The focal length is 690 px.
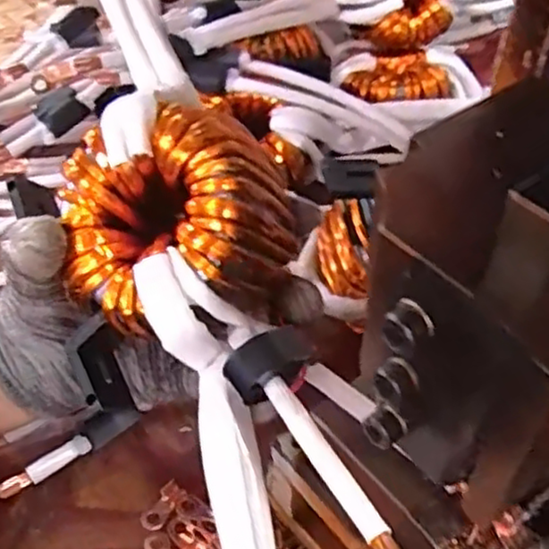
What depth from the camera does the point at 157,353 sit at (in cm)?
28.8

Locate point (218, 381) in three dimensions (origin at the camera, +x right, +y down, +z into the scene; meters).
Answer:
(-0.020, 0.038, 0.236)

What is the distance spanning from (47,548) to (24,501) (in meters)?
0.03

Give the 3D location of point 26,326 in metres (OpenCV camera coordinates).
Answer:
(-0.104, 0.023, 0.281)

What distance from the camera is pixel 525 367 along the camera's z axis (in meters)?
0.14

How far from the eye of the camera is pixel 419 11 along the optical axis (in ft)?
1.57

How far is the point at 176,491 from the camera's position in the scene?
1.054 feet

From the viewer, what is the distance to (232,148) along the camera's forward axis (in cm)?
22.6

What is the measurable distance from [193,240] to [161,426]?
163mm

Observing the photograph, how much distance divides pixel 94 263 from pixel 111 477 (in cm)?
14.7

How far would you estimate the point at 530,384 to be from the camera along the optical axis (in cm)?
14.1

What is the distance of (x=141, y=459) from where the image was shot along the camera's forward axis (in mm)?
343

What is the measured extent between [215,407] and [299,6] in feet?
0.98

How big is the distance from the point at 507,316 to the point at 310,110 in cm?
30.9

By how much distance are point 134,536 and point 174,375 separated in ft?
0.28

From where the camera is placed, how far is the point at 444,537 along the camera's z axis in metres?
0.21

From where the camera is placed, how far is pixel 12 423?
314 millimetres

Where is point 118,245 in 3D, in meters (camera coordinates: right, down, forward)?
(-0.054, -0.009, 0.237)
